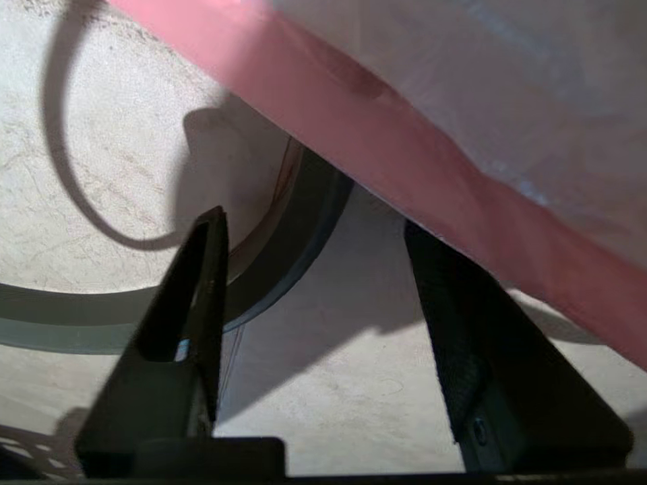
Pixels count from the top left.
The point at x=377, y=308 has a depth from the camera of 15.5 centimeters.
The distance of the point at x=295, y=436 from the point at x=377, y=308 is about 14.2 centimeters.
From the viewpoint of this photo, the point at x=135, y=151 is 11.4 centimeters away.
